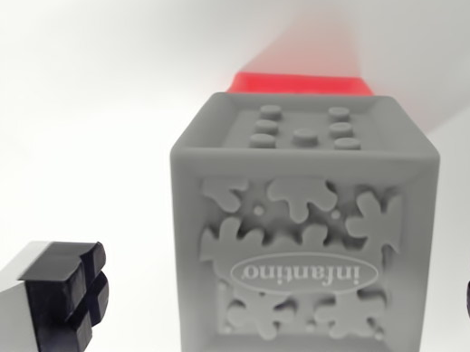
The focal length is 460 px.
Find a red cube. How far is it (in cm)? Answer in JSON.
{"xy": [299, 84], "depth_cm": 18.5}
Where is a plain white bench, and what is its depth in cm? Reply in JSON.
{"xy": [100, 53], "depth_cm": 19.3}
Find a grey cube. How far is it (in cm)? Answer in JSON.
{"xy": [303, 225], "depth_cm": 10.2}
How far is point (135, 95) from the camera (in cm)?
19.8
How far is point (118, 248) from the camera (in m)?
0.221
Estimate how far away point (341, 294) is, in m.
0.104
